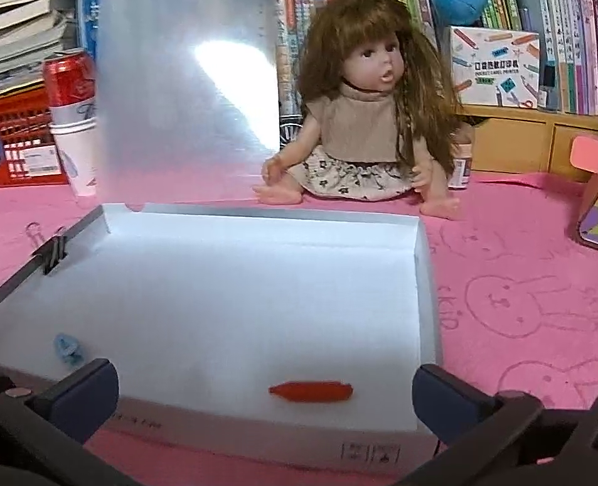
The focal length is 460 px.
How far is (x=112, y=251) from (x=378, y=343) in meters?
0.256

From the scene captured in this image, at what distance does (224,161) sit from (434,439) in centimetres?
41.5

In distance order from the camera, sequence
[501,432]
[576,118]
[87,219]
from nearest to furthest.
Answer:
[501,432] < [87,219] < [576,118]

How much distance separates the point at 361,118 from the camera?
0.490 metres

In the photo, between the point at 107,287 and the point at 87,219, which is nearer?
the point at 107,287

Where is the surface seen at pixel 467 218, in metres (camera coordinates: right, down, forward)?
(0.176, -0.026, 0.468)

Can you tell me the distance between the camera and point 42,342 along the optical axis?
293 mm

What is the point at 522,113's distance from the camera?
52.8 centimetres

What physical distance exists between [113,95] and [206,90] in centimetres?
11.8

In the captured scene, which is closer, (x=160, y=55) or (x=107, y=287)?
(x=107, y=287)

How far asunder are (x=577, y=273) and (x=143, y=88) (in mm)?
514

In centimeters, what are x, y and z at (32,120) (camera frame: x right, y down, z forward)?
(-37.9, -17.8, 57.8)

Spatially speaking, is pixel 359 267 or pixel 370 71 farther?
pixel 370 71

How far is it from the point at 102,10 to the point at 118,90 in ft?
0.376

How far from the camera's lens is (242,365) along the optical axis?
0.282m

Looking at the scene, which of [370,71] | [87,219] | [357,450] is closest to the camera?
[357,450]

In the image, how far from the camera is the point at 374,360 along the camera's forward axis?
0.284 m

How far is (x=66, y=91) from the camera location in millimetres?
491

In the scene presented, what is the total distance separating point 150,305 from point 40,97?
40.5cm

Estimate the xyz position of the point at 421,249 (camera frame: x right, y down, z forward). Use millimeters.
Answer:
(96, 5, 358)

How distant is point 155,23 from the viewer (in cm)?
51.9

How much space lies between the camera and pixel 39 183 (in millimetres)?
618

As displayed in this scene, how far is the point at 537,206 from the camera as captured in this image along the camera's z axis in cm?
49.4
